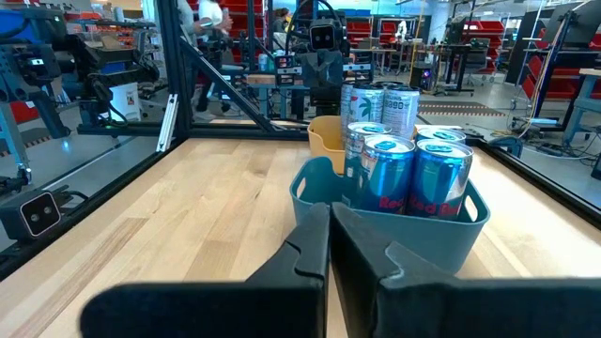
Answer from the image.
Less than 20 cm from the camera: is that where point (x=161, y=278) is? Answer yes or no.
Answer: no
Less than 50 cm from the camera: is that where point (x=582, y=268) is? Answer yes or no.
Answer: yes
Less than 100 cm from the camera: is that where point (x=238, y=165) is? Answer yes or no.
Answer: yes
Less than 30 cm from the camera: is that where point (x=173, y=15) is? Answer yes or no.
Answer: no
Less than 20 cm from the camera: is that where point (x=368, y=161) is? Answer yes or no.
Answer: no
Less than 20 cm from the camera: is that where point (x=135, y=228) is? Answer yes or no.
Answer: no
